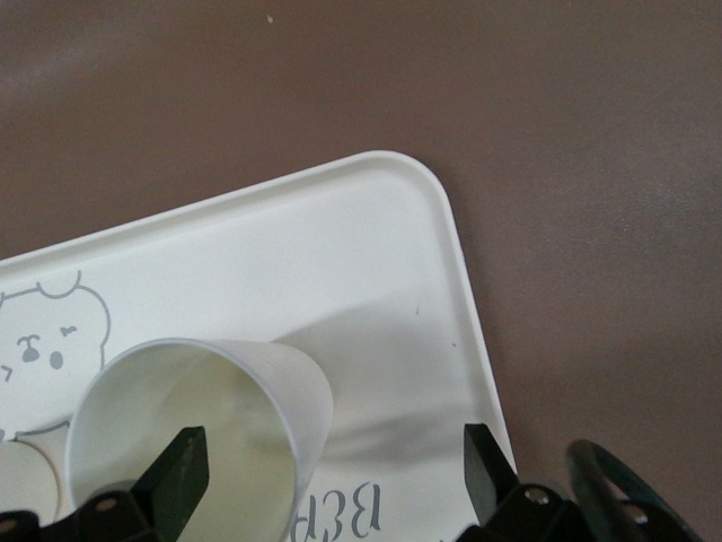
Which is closer: point 597,473, point 42,80?
Point 597,473 is closer to the camera.
Compute the depth of point 580,325 in camera coordinates. I need it in mm.
192mm or so.
Distance between point 42,80 and point 425,164 please
I need it in mm.
225mm
Estimate depth: point 554,427. I need it in mm.
It's about 191mm away.
How far are point 580,325 and point 597,473 from each other, in mm?
It's about 94mm.
Tell me how far into the scene point 425,164 sits, measured from the camera. I need it in mm.
I'd estimate 208mm.
the depth at point 406,243, in mm?
Point 406,243 sits about 204mm away.
From the camera, how far is point 358,384, in mm?
205mm or so.
